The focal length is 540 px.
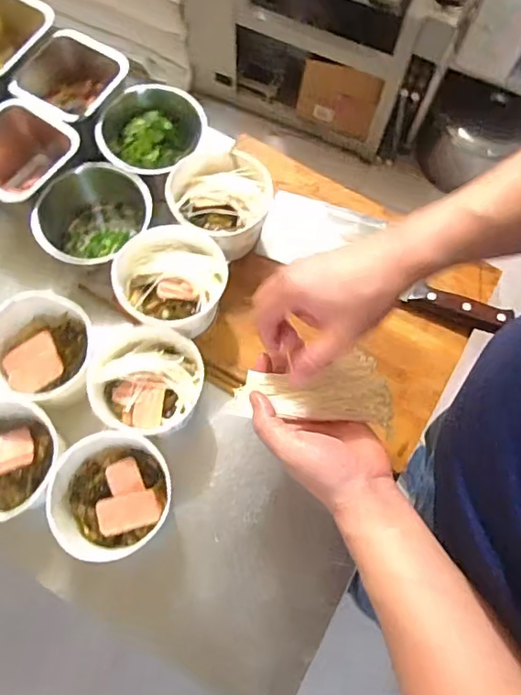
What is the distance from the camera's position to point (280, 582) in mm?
588

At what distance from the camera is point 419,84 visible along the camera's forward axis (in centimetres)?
147.3

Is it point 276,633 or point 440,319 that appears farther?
point 440,319

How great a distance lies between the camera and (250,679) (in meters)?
0.550

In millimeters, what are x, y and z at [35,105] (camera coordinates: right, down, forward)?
(-275, -296, 661)

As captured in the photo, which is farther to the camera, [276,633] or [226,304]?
[226,304]

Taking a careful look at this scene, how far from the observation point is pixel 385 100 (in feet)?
5.069

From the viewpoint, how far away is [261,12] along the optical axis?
57.68 inches

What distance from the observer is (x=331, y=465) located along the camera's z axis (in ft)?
1.410

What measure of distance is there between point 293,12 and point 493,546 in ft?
5.124

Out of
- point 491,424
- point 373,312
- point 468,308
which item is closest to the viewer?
point 491,424

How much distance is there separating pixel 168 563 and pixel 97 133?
1.691ft

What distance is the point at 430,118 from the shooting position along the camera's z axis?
5.236ft

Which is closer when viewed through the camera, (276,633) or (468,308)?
(276,633)

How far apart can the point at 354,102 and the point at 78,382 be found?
1393 mm

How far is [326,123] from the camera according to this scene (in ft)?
5.652

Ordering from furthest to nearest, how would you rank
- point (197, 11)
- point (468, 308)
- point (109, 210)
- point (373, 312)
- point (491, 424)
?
point (197, 11) → point (109, 210) → point (468, 308) → point (373, 312) → point (491, 424)

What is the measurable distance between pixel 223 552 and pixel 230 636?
8.0 centimetres

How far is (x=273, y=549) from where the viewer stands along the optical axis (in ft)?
1.966

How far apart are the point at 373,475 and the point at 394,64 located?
1311mm

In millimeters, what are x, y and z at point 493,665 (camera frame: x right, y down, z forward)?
(147, 201, 343)

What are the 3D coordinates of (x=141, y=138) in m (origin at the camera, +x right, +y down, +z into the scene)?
(-0.157, -0.276, 0.711)

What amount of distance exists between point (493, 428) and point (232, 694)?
396 millimetres
